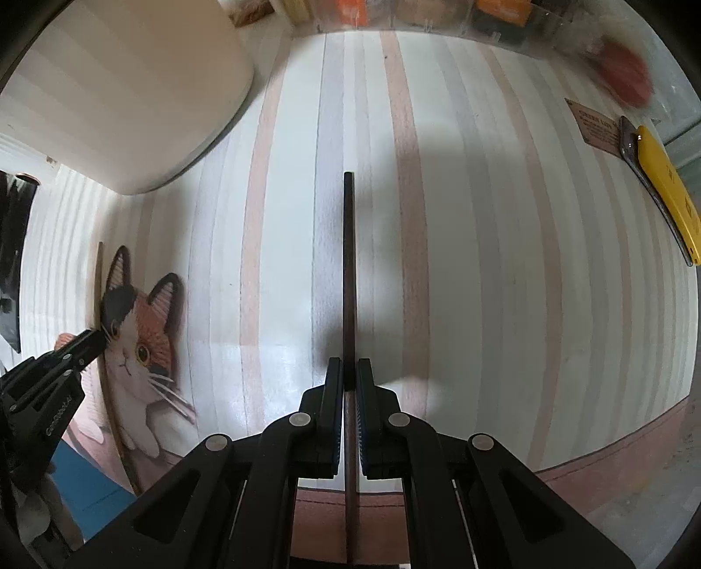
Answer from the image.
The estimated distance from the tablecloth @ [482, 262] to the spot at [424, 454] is 10.3 centimeters.
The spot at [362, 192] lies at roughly 13.5 centimeters from the camera.
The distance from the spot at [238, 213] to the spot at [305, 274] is 5.7 centimeters.
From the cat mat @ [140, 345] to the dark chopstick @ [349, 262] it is 15.9 centimeters.
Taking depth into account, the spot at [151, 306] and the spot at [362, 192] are 15.5 centimeters apart.
